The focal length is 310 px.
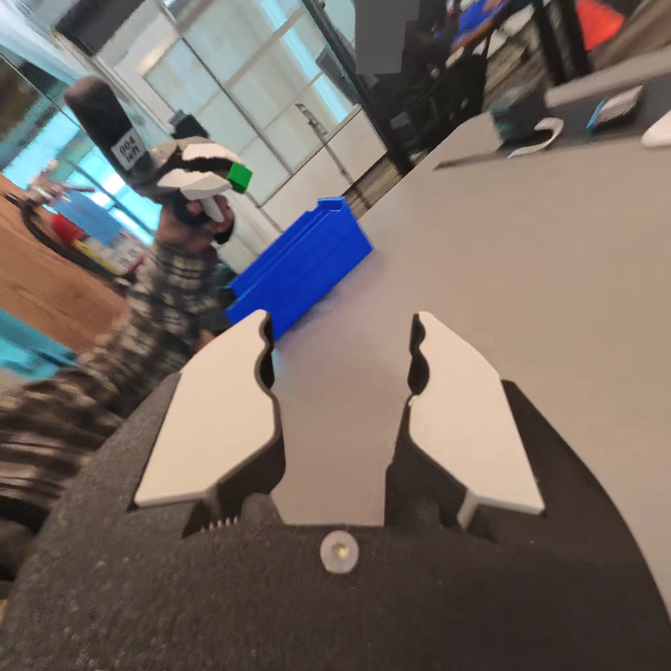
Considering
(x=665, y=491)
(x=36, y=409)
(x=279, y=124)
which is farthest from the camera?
(x=279, y=124)

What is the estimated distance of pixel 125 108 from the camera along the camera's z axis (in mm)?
3595

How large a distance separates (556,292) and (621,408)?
0.361 ft

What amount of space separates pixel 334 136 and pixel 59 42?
10.109 feet

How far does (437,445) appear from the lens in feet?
0.231

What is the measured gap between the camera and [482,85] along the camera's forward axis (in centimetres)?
218.3

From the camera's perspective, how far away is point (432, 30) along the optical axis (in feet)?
6.365

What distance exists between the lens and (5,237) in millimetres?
627

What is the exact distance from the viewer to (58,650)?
4.2cm

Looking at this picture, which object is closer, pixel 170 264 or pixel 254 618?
pixel 254 618

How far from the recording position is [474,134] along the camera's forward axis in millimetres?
618

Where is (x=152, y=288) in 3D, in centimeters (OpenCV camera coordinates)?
(-26.2, -6.7, 45.5)

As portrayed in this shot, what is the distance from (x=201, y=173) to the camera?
33.4cm

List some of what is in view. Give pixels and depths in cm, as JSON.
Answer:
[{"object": "plaid sleeve", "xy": [163, 286], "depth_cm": 45.2}, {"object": "green cube", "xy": [241, 176], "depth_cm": 33.1}]

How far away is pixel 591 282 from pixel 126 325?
570mm

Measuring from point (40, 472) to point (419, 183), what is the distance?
0.720 meters

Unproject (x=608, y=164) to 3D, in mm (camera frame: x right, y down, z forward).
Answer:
(272, -170, 304)
